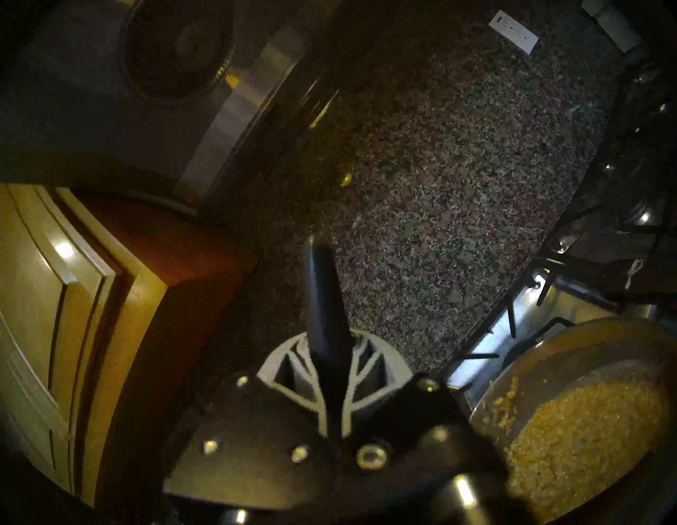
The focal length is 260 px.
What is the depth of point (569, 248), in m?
0.367
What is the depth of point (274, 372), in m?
0.085
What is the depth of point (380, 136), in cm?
50.4
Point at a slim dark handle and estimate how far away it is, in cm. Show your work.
Location: (330, 338)
Edge pixels: (307, 336), (349, 327)
Size in pixels = sqrt((349 - 307)^2 + (336 - 327)^2) = 43 px
Actual size ≈ 1.7 cm
Distance from the camera = focal length * actual size / size in pixels = 260 * 1.7 / 43 = 10.3 cm
